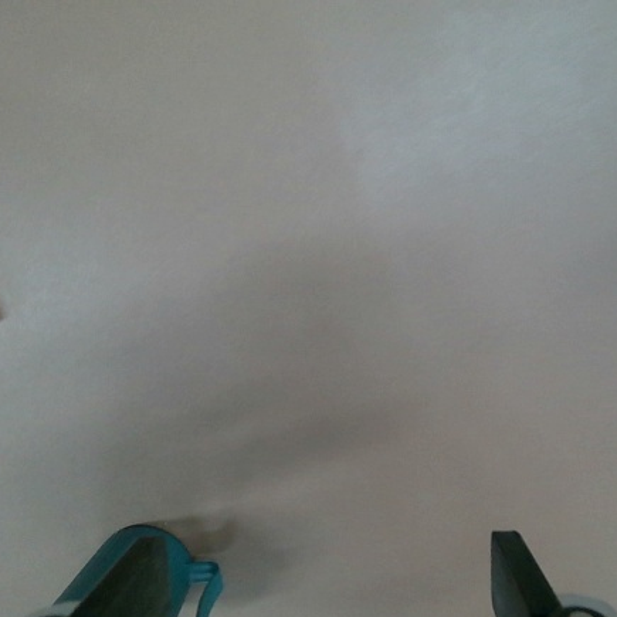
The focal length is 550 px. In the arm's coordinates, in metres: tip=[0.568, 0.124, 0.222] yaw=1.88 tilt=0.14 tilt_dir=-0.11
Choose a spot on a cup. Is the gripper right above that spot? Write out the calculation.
Cup: at (180, 579)
Where the gripper would land: (366, 349)
Error right in the picture ~ -0.140 m
Error up in the picture ~ -0.172 m
Picture right, in the arm's axes = (cos(yaw), sin(yaw)) = (cos(1.88), sin(1.88)) = (-0.304, 0.953)
Picture up, in the arm's axes = (-sin(yaw), cos(yaw)) = (-0.953, -0.304)
Move = error right * picture right + error up * picture up = -0.140 * (-0.304, 0.953) + (-0.172) * (-0.953, -0.304) = (0.206, -0.081) m
Target = tip + move = (0.568, 0.124) + (0.206, -0.081) = (0.774, 0.043) m
Distance to move = sqrt(0.206**2 + (-0.081)**2) = 0.221 m
Lined up (within 0.02 m)? 0.221 >= 0.02, so no
